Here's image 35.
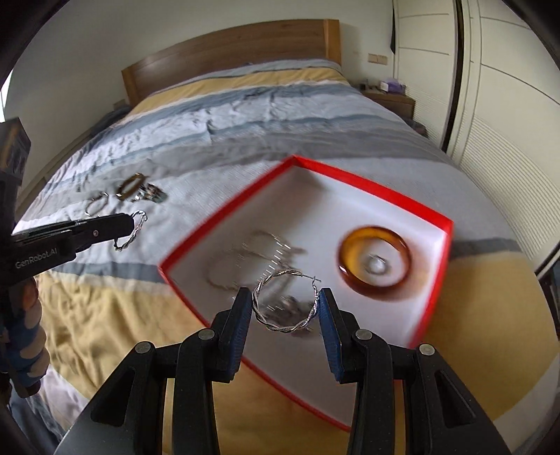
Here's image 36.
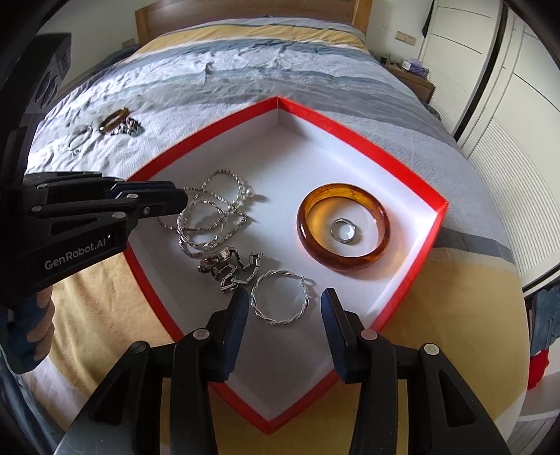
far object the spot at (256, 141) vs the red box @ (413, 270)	the spot at (256, 141)
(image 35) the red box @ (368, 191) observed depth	221 mm
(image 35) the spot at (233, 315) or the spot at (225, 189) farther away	the spot at (225, 189)
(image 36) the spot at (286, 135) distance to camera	217 mm
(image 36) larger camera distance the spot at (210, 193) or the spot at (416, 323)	the spot at (210, 193)
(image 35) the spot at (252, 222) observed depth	237 mm
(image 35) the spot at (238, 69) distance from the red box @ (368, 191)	1428 mm
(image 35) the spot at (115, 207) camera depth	315 mm
